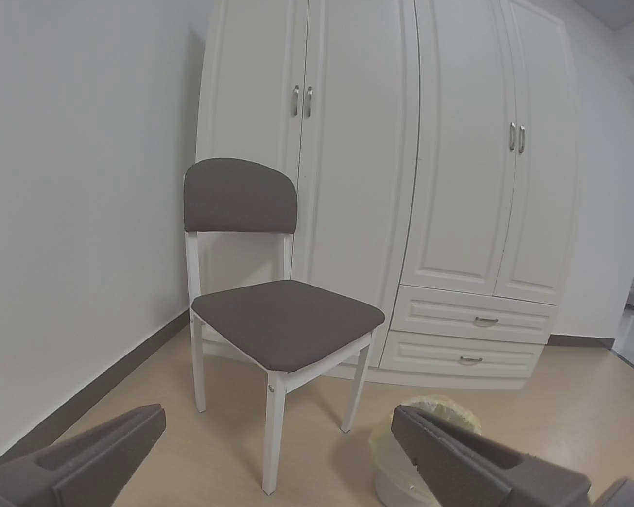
<question>From the camera's point of view, which is nearer: pixel x=421, y=488 or pixel x=69, y=271?</question>
<answer>Pixel x=421, y=488.</answer>
<question>From the camera's point of view, which is nearer: pixel x=213, y=67 or pixel x=282, y=455?</question>
<answer>Pixel x=282, y=455.</answer>
<question>From the camera's point of view, which is nearer: pixel x=275, y=464 or pixel x=232, y=275?</question>
<answer>Pixel x=275, y=464.</answer>
